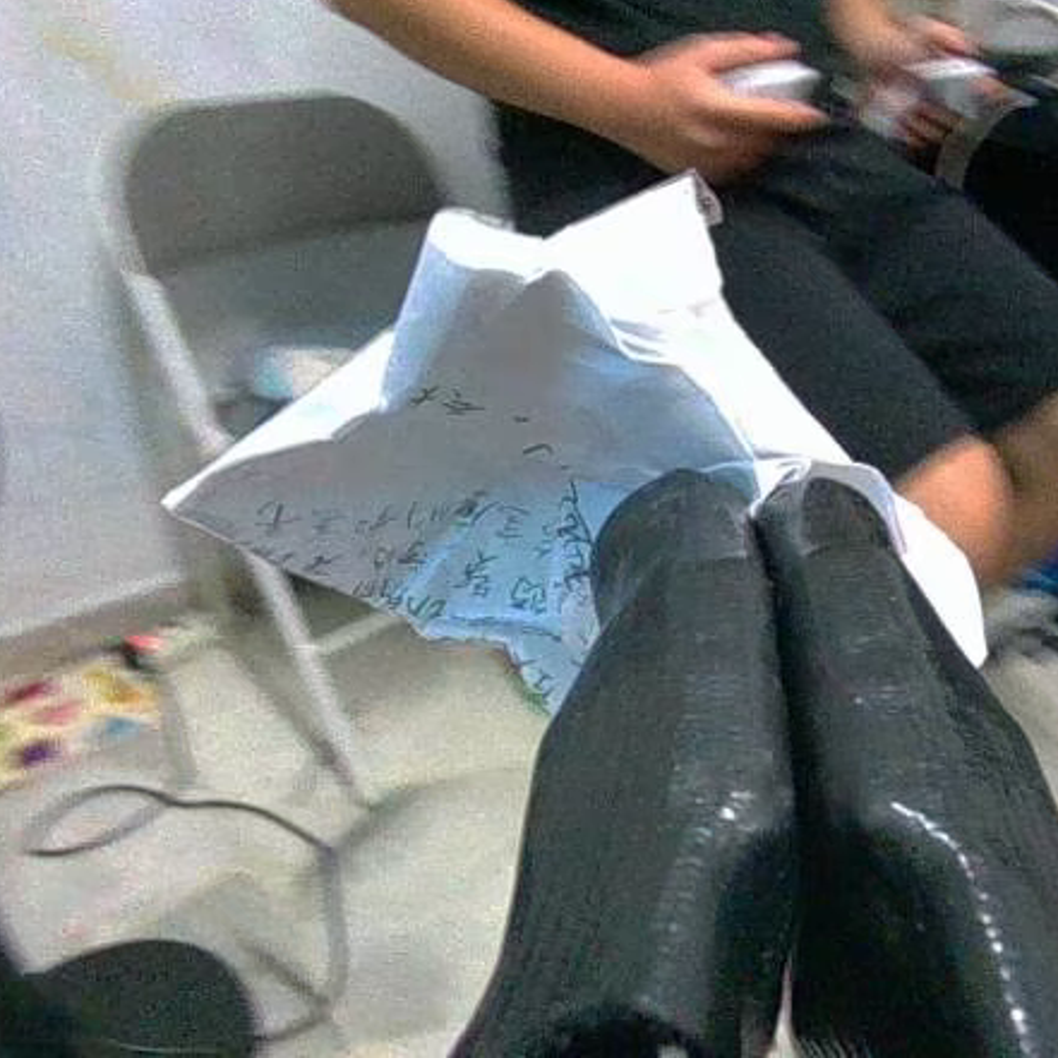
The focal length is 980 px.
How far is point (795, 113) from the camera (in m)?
0.72
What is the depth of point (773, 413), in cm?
10.3
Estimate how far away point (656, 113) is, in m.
0.72
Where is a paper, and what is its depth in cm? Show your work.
Pixel: (550, 373)
Endpoints: (172, 493), (813, 420)
Apparent size = sqrt((813 - 172)^2 + (493 - 420)^2) = 645 px
Physical size: about 6.6 cm
Depth = focal length * physical size / apparent size = 980 * 6.6 / 645 = 10.0 cm
